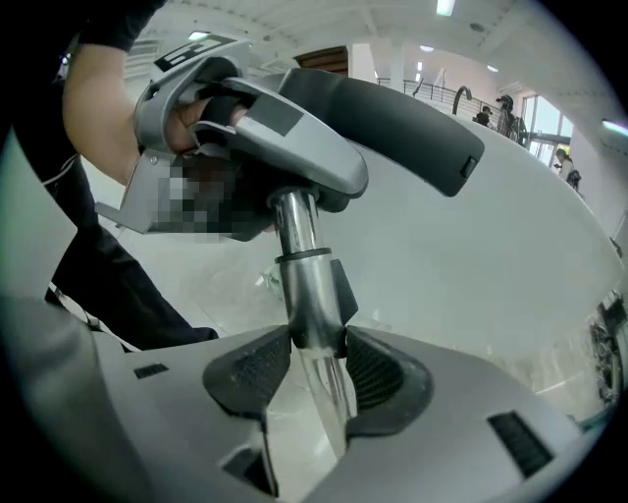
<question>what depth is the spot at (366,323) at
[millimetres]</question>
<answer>I'd estimate 490 mm.</answer>
